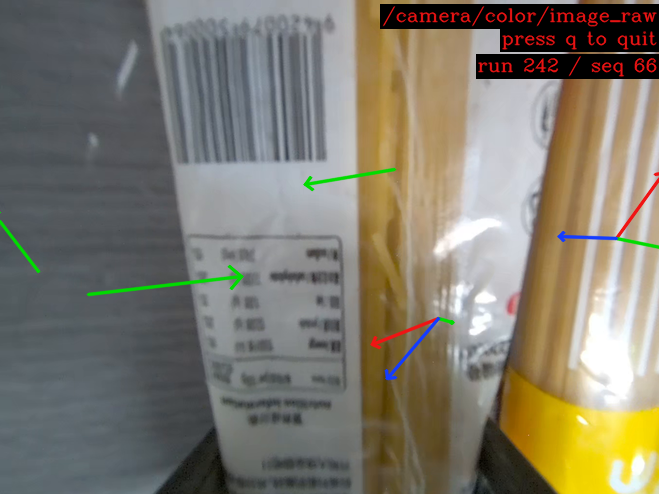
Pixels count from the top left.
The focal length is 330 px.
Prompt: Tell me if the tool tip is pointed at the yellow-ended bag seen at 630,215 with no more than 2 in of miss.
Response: No.

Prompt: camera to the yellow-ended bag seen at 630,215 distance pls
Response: About 3.1 in.

